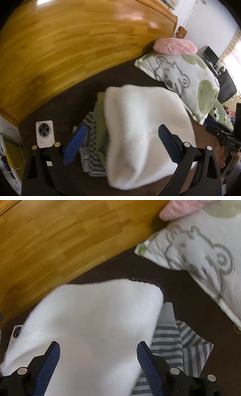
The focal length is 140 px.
Operator: Quick one: the spot at pixel (x=115, y=363) or the spot at pixel (x=104, y=225), which is farther out from the camera?
Robot: Given the spot at pixel (x=104, y=225) and the spot at pixel (x=115, y=363), the farther one from the lens is the spot at pixel (x=104, y=225).
Operator: State how much farther from the camera the spot at pixel (x=212, y=266) is than the spot at pixel (x=127, y=323). Give it in cm.
Robot: The camera's distance to the spot at pixel (x=212, y=266) is greater than its distance to the spot at pixel (x=127, y=323) by 12.4 centimetres.
Operator: How far off is the spot at pixel (x=79, y=254) from whoever took this picture, in cm?
Robot: The estimated depth of the spot at pixel (x=79, y=254) from the camera is 50.8 centimetres.
Operator: Checking: how far is the spot at pixel (x=91, y=258) from my camera right now, in cm?
Robot: The spot at pixel (x=91, y=258) lies at roughly 54.2 centimetres from the camera.
Operator: Depth reading at the spot at pixel (x=50, y=299), in cm?
Robot: Relative to the camera, the spot at pixel (x=50, y=299) sits at a depth of 27.8 centimetres.
